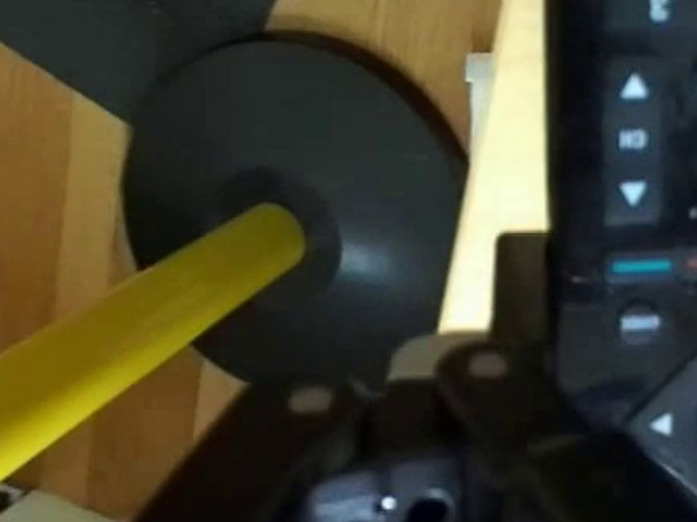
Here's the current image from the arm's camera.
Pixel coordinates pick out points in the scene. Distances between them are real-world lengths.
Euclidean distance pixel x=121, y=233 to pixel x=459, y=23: 433mm.
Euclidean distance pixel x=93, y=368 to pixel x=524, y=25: 637mm.
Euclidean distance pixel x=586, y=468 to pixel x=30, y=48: 1139mm.
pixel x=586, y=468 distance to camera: 97mm.
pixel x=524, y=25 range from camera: 195mm.
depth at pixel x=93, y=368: 792mm.
